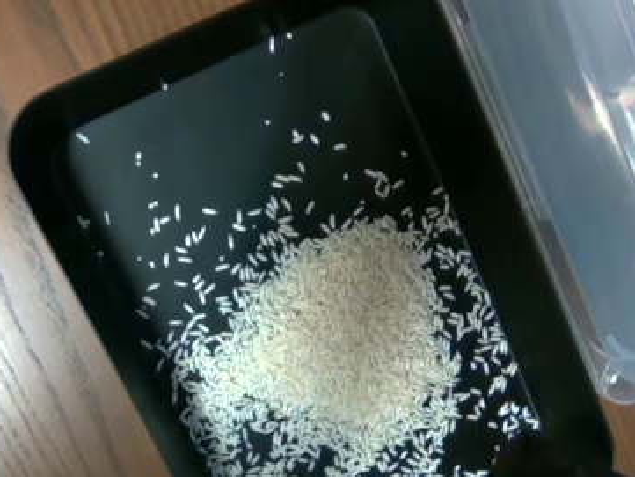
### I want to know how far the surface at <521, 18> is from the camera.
approximately 298 mm

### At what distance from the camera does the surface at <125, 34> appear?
approximately 247 mm

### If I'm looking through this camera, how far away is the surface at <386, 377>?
approximately 287 mm

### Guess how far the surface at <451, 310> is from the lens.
approximately 297 mm

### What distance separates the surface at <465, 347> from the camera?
approximately 300 mm

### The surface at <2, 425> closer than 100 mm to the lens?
no

